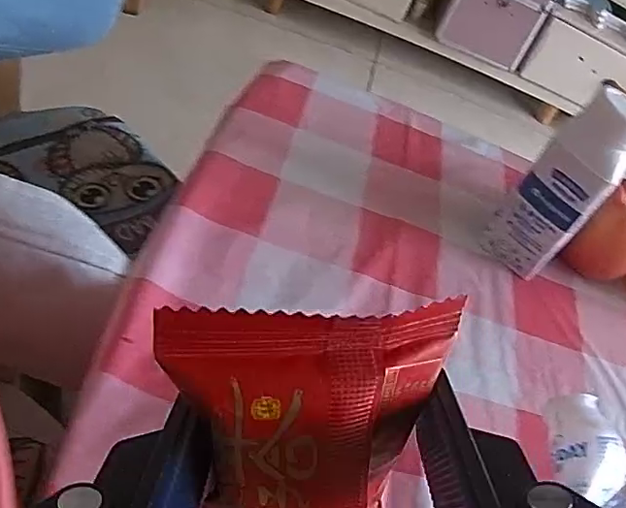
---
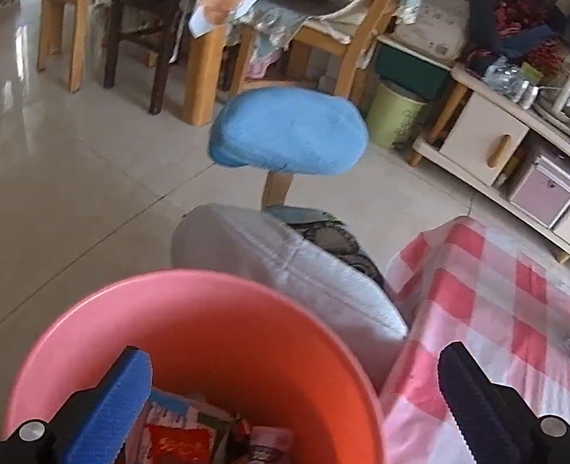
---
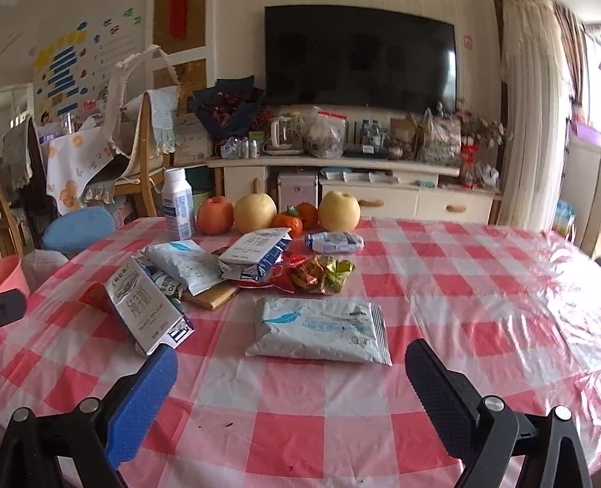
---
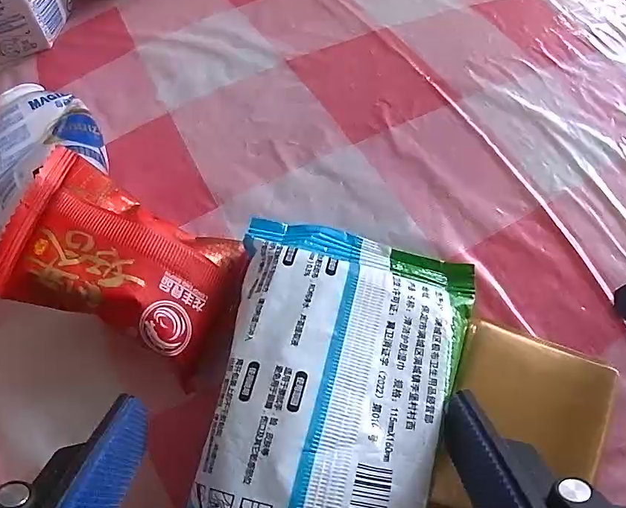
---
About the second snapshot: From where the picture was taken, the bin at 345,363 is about 0.215 meters away.
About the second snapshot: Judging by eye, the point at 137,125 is 1.201 meters from the camera.
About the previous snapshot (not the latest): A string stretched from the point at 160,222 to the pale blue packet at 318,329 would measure 0.511 meters.
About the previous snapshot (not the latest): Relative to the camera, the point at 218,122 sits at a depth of 1.442 meters.
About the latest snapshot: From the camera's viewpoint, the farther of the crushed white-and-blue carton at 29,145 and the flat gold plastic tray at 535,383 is the crushed white-and-blue carton.
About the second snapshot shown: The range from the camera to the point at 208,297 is 0.240 meters.
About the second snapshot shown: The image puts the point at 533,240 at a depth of 1.320 meters.
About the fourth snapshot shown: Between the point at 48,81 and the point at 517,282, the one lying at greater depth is the point at 48,81.
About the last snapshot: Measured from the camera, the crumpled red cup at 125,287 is 0.118 meters away.
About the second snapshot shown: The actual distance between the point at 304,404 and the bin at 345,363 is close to 0.054 meters.
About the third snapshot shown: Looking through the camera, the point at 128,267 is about 0.292 meters away.
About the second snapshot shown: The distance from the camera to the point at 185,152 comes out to 1.160 meters.
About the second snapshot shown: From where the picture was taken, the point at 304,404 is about 0.243 meters away.
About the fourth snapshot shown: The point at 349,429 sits 0.099 meters from the camera.
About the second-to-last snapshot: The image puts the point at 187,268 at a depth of 0.326 meters.
